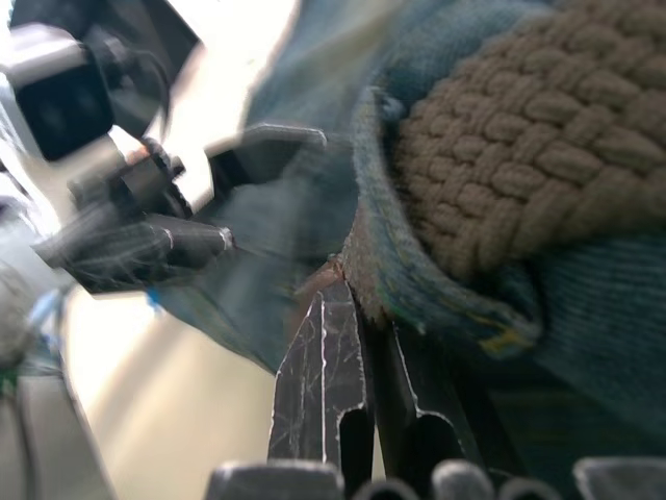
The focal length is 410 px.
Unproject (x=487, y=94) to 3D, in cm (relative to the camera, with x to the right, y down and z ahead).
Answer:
(2.3, -2.4, 6.2)

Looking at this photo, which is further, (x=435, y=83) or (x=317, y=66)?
(x=317, y=66)

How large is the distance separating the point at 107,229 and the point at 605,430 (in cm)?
16.2

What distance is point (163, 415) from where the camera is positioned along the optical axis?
243mm

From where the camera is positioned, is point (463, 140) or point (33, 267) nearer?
point (463, 140)

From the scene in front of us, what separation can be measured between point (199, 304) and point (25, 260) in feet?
0.294

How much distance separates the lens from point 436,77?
70 mm

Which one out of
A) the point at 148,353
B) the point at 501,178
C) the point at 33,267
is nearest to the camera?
the point at 501,178

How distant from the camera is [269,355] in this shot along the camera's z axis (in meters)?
0.190

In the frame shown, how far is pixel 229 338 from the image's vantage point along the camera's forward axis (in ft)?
0.703

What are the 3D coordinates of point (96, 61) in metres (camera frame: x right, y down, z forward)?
(-0.099, -0.077, 0.166)

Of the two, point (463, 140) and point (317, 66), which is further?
point (317, 66)

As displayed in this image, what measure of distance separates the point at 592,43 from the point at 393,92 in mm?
32

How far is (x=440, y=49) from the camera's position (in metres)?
0.071

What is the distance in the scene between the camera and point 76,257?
0.493 ft

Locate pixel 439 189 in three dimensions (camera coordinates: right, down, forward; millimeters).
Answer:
(16, -9, 62)

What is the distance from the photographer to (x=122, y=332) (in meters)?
0.346

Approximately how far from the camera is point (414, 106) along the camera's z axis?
73mm

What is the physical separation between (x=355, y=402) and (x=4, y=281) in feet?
0.760

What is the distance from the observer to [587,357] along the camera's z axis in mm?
61

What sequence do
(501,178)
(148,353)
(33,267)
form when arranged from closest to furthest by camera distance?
(501,178)
(33,267)
(148,353)

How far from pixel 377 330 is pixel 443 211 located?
2.5 cm

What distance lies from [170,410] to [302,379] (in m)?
0.212
